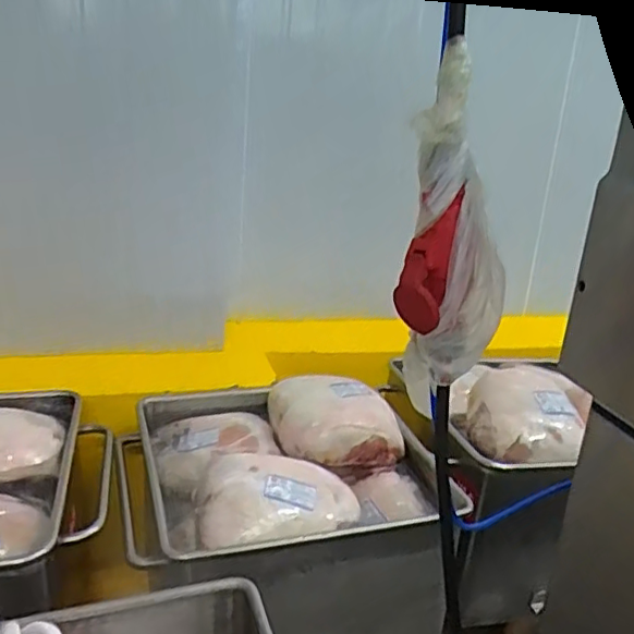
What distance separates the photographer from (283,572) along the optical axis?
4.186ft

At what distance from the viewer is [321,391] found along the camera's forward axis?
1659mm

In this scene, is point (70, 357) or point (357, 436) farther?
point (70, 357)

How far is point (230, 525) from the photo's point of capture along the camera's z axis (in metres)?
1.264

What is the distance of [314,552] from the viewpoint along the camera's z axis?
1.284 meters

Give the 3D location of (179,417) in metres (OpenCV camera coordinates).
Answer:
(-0.365, 0.267, 1.753)

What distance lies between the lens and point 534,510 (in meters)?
1.507

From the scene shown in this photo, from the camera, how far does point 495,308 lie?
668mm

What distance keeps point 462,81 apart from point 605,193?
18.4cm

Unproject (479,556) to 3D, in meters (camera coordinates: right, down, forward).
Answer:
(0.383, 0.563, 1.557)

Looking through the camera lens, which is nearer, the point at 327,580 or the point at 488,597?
the point at 327,580

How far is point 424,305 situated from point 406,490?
3.161ft

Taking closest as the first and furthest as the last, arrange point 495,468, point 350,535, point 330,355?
point 350,535 → point 495,468 → point 330,355

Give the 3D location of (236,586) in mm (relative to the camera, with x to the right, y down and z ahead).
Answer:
(-137, 461, 1132)

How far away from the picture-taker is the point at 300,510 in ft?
4.289

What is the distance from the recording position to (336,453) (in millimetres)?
1563

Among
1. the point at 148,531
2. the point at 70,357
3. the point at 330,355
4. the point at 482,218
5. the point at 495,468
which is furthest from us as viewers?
the point at 330,355

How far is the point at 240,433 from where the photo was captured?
5.239 feet

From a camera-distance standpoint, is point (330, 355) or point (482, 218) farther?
point (330, 355)

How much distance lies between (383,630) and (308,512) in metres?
0.338

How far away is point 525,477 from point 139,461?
962mm

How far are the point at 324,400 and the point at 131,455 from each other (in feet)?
1.735

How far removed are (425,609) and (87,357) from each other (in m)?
1.129
